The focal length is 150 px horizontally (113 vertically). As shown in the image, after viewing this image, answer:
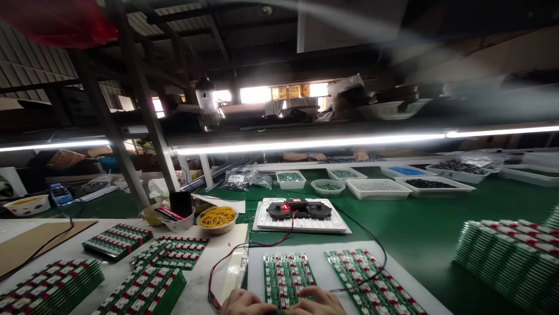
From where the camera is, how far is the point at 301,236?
493mm

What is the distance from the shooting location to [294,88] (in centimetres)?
768.6

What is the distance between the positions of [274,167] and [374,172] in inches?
24.19

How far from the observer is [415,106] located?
488 millimetres

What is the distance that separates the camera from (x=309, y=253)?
425 mm

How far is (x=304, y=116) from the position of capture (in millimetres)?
534

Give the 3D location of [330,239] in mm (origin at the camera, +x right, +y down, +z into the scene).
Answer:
(144, 319, 486)

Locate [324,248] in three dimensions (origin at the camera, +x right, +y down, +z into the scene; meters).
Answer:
(0.117, 0.325, 0.445)

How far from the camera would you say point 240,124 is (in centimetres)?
51.3

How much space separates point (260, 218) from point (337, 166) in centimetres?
71.3

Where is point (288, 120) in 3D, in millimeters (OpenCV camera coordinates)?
(25, -157, 506)

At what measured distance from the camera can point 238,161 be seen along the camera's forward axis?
1.09 m

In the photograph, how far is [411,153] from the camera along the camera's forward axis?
60.23 inches

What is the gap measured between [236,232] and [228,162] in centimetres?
69.2

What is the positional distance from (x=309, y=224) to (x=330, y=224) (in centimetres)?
6.5

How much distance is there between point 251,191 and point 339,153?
1013 millimetres

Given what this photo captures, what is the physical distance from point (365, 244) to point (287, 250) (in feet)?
0.70

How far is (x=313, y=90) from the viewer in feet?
25.42
